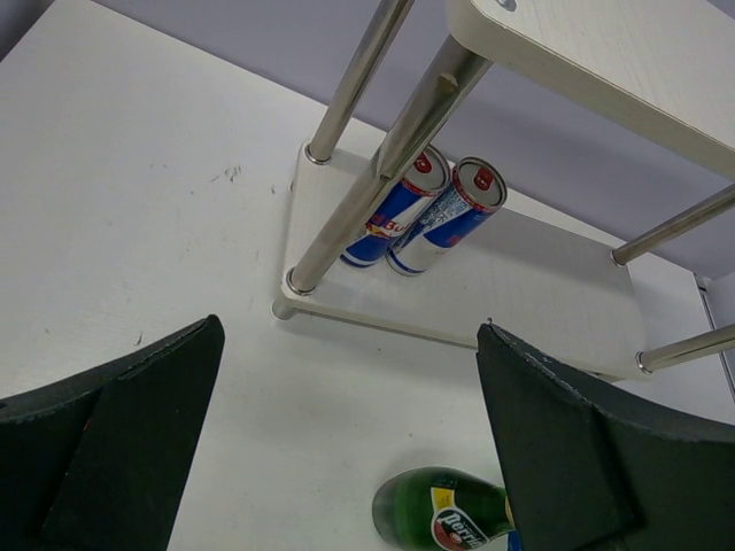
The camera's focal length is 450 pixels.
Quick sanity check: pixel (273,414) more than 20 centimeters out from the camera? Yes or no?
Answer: Yes
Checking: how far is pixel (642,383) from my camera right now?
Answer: About 65.3 centimeters
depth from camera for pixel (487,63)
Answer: About 21.1 centimeters
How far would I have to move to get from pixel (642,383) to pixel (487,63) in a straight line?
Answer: About 61.9 centimeters
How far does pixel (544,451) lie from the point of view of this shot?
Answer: About 9.3 centimeters
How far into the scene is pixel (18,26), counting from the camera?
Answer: About 47.6 centimeters
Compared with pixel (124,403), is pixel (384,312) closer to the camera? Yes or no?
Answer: No
